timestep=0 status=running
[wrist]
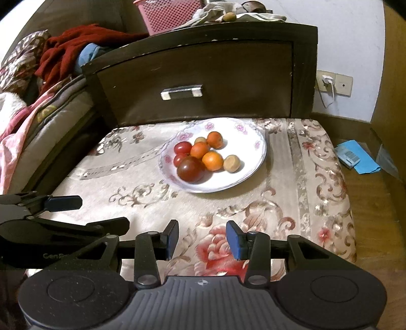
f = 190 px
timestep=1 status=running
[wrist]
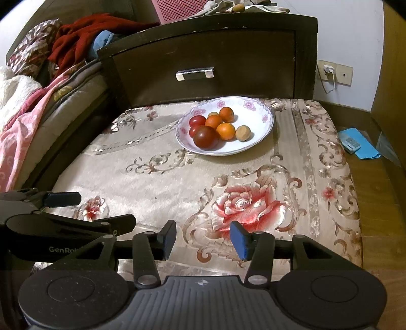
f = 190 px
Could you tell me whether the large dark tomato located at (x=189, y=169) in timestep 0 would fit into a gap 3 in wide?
Yes.
